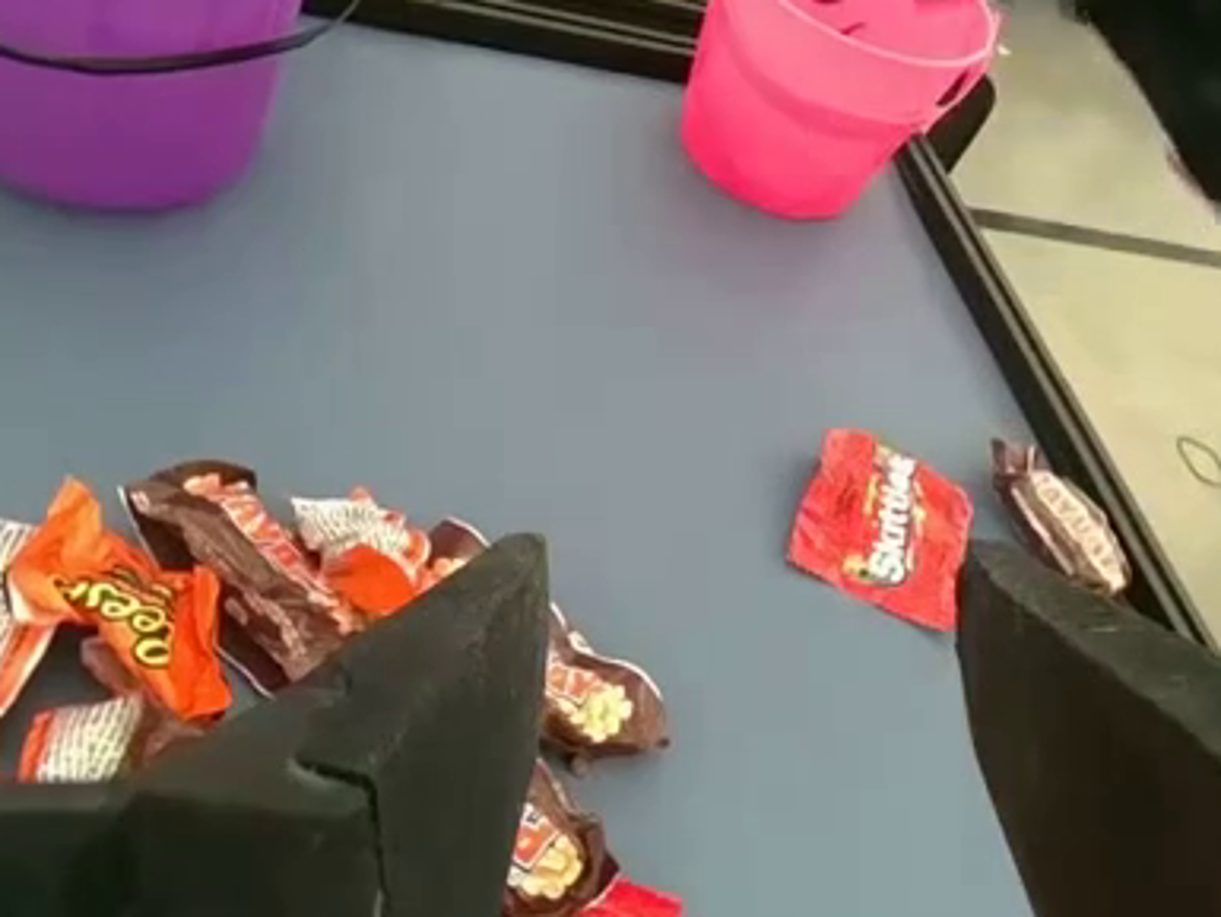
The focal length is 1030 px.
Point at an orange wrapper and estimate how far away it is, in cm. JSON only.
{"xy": [90, 582], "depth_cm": 27.0}
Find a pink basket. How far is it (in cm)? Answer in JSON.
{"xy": [842, 58], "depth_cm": 46.1}
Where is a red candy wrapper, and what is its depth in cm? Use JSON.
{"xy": [886, 518], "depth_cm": 42.0}
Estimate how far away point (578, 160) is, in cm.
52.1
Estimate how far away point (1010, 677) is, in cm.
9.1
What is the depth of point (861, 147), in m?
0.510
